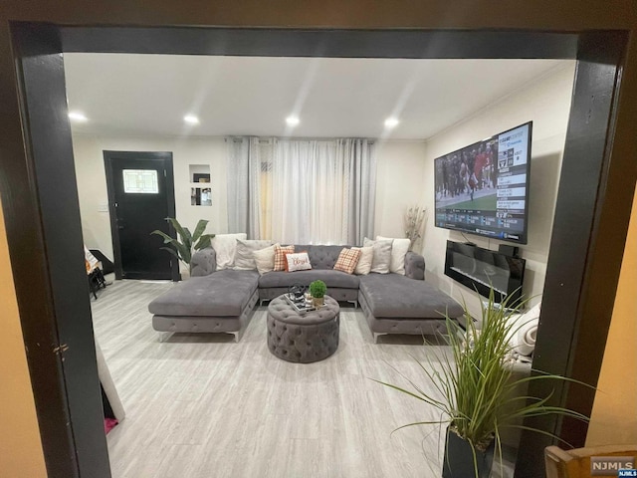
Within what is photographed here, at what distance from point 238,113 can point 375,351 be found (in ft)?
9.94

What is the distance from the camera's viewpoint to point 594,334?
816mm

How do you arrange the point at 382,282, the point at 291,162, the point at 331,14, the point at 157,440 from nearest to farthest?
the point at 331,14 < the point at 157,440 < the point at 382,282 < the point at 291,162

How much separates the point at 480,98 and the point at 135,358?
4.04 metres

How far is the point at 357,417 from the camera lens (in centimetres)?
165

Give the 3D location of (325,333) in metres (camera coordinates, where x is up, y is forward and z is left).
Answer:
(-0.85, 2.21, -0.07)

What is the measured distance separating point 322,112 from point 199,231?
259cm

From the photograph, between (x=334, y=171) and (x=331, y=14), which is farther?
(x=334, y=171)

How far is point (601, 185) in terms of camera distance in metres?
0.76

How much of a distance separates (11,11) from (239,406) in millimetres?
2104

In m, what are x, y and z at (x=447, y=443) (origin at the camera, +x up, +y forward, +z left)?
(-0.95, 1.14, -0.60)

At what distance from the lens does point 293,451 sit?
4.65 feet

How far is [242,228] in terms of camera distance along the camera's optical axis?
420 cm

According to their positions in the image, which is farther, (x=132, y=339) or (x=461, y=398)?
(x=132, y=339)

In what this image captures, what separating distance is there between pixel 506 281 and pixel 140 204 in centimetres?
520

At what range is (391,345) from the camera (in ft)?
8.23

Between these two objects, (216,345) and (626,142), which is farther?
(216,345)

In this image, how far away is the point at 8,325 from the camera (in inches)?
31.6

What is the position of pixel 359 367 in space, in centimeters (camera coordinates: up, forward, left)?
(-112, 213, -36)

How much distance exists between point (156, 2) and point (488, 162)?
8.20ft

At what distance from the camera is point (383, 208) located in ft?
13.8

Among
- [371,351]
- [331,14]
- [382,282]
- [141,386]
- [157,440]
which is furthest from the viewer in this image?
[382,282]

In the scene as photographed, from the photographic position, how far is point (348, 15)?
0.71 meters
